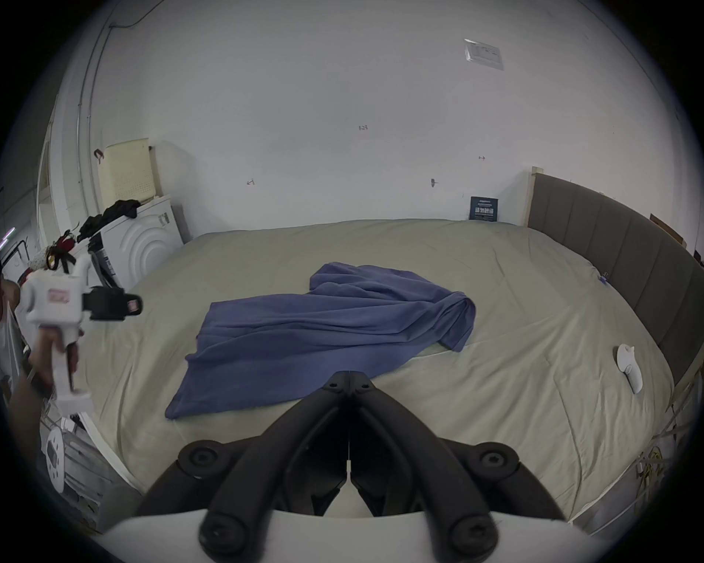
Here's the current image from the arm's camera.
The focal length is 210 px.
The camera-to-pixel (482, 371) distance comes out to 0.28 meters.
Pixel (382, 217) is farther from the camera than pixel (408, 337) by 0.73 meters.
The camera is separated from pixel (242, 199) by 1.06 meters.
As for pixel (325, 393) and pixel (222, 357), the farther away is pixel (222, 357).
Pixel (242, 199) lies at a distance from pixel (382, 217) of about 0.81 meters.
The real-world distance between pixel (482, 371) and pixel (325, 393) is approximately 0.32 meters.
